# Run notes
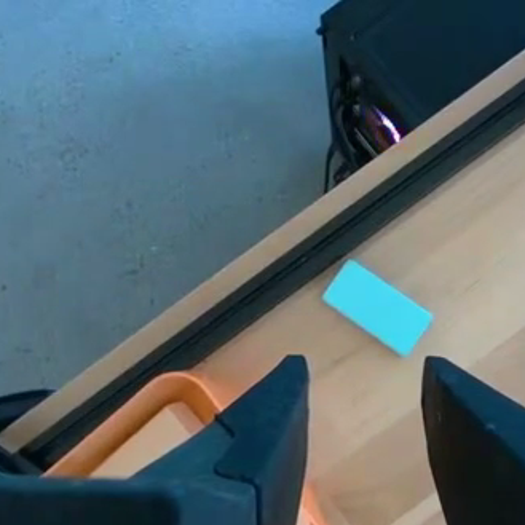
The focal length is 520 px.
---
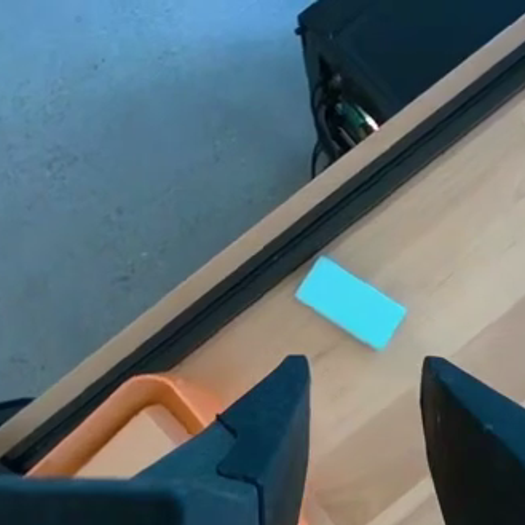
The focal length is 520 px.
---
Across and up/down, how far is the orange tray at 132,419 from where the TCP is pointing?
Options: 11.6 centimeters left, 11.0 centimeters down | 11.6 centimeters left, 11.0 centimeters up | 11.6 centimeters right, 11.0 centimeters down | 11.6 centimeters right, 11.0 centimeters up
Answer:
11.6 centimeters left, 11.0 centimeters down
